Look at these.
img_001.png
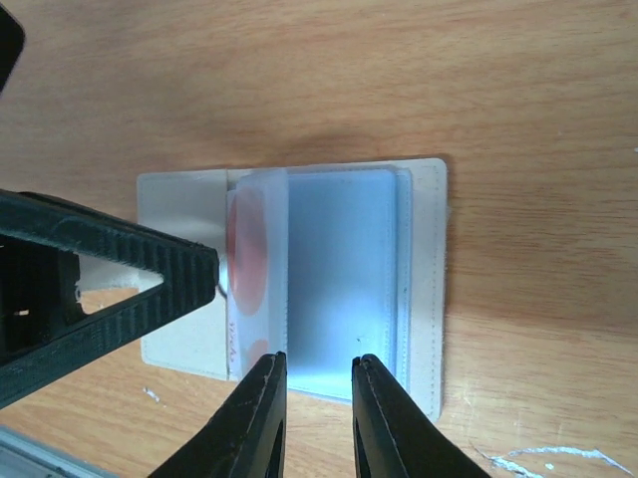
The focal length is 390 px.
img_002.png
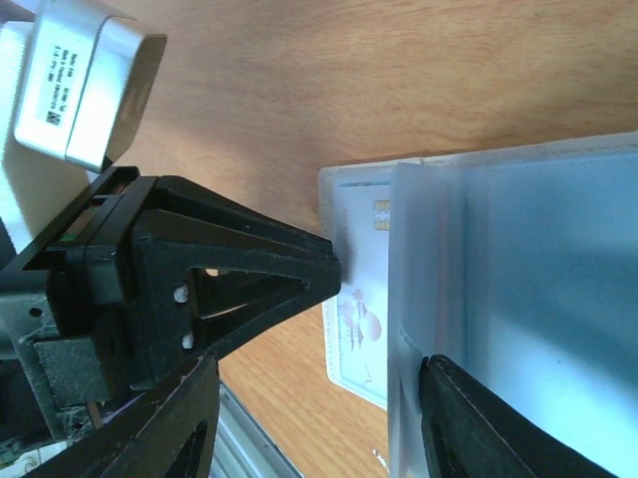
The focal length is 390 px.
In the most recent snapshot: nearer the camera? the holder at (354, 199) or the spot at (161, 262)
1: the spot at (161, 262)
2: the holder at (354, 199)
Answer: 1
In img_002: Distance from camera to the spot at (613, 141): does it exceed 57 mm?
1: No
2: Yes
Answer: 2
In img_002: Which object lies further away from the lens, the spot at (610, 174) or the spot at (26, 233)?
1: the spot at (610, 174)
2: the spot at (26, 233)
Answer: 2
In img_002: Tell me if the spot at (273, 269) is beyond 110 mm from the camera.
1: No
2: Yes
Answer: 2
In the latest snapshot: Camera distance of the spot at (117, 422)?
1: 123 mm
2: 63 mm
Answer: 2
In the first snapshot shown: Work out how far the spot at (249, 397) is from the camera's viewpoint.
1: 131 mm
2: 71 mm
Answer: 2
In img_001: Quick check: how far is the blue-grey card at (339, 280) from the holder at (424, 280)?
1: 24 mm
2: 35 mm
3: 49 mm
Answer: 2
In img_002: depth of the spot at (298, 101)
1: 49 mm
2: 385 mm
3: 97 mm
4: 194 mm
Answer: 4
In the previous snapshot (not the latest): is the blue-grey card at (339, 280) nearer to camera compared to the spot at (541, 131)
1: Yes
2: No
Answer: 2
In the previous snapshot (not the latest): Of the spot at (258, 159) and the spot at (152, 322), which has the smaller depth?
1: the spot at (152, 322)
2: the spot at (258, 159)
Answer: 1
